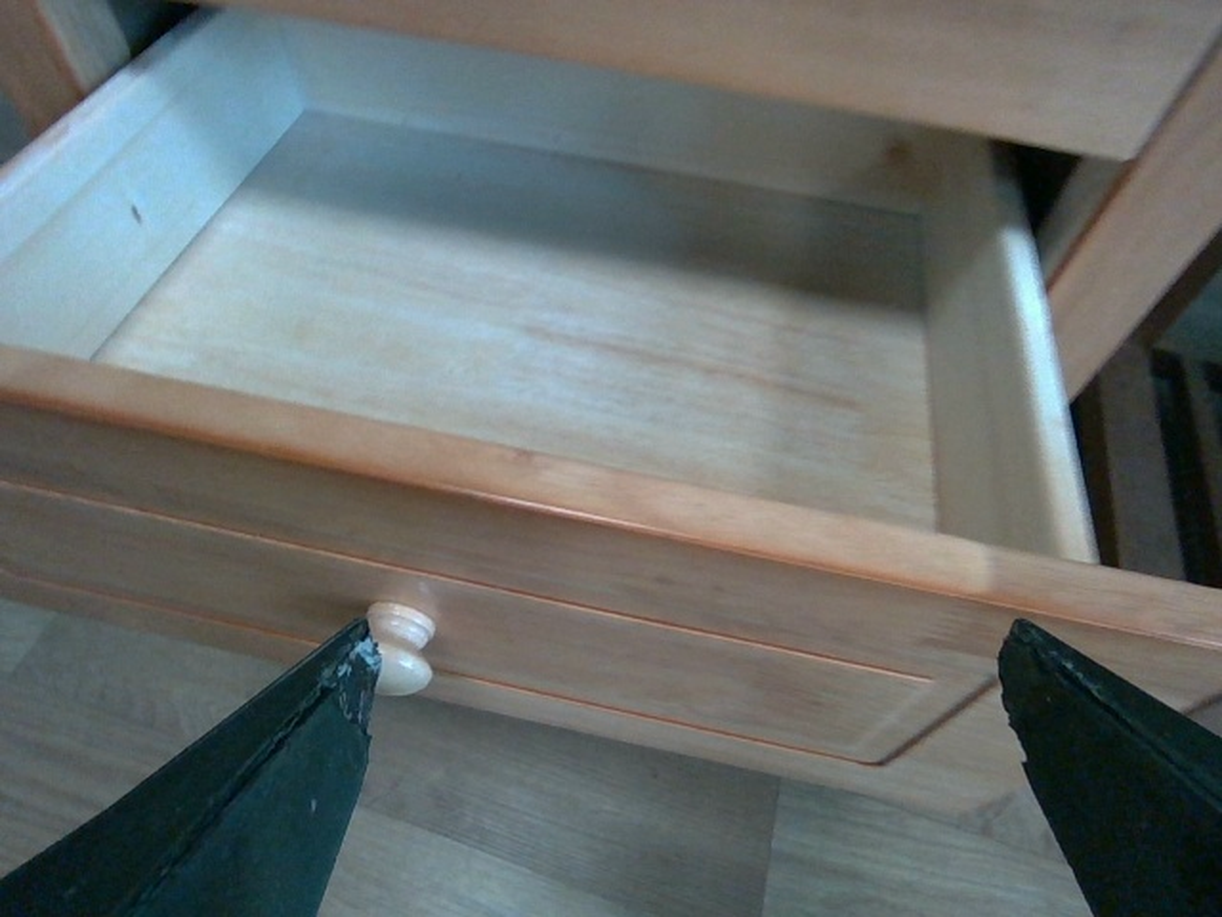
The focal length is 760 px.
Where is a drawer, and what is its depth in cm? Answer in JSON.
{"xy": [669, 373], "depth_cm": 31.6}
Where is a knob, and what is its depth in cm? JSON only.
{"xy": [401, 629], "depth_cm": 19.7}
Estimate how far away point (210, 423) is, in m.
0.154
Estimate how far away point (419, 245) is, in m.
0.352
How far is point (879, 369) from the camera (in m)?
0.323
